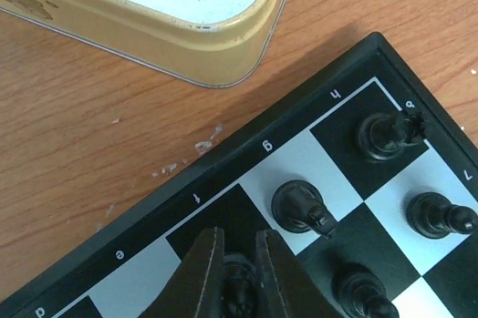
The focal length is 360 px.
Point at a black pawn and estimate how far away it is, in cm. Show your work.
Position in the image: (436, 218)
Endpoints: (408, 204), (471, 233)
Size in pixels = √((471 - 408)² + (233 - 204)²) = 69 px
Actual size ≈ 2.2 cm
Distance from the camera = focal length × actual size / size in pixels = 360 × 2.2 / 69 = 11.5 cm
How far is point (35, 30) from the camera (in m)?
0.152
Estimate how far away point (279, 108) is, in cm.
13.1
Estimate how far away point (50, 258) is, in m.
0.137
